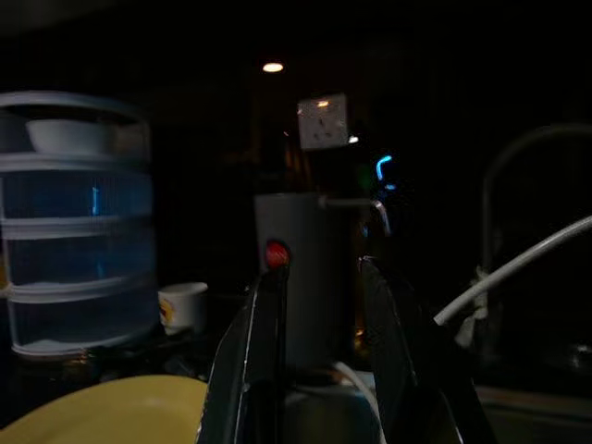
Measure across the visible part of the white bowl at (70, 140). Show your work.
Physical size ≈ 5.5 cm
Opposite edges: (70, 120), (70, 154)
Apparent size = 154 − 120 = 34 px
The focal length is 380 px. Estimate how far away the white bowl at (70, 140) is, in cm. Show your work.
Distance from the camera = focal length × physical size / apparent size = 380 × 5.5 / 34 = 61.5 cm
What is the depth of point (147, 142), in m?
0.73
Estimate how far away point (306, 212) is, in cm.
49.9
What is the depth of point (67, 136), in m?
0.61
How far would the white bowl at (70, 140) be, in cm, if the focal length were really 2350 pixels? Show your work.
Distance from the camera = focal length × physical size / apparent size = 2350 × 5.5 / 34 = 380.1 cm
